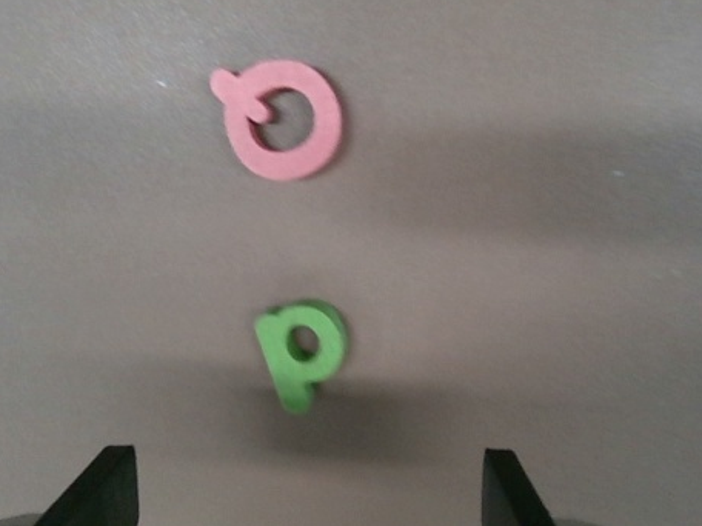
Operator: Okay, the point at (645, 62) versus the green letter at (299, 351): which one's closer to the camera?
Robot: the point at (645, 62)
Operator: Okay, the point at (465, 525) versus the point at (664, 153): which one's closer to the camera?
Robot: the point at (664, 153)
Operator: Okay, the point at (16, 99) versus the point at (8, 483): which one's closer to the camera?
Robot: the point at (16, 99)
Operator: Okay, the point at (17, 420) versus the point at (433, 162): which one's closer to the camera?
Robot: the point at (433, 162)
Operator: How far do you reckon the point at (433, 162) is from the point at (465, 525)?
Robot: about 11.8 centimetres
Operator: Not the pixel distance, the real one: how far is the point at (8, 483) from the green letter at (299, 351)?
Robot: about 12.1 centimetres
